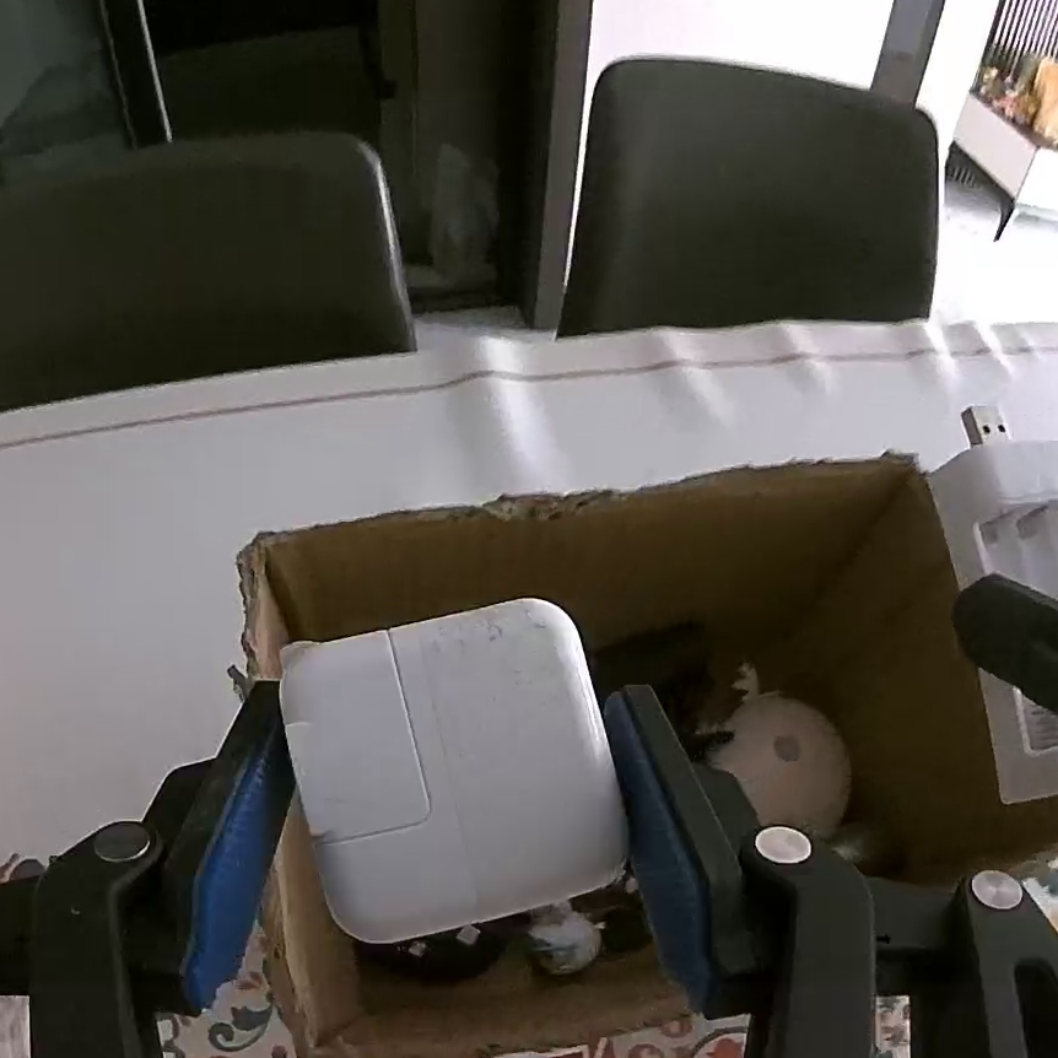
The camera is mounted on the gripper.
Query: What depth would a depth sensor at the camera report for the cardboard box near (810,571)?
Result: ~28.2 cm.
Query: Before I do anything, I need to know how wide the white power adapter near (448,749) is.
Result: ~4.2 cm.
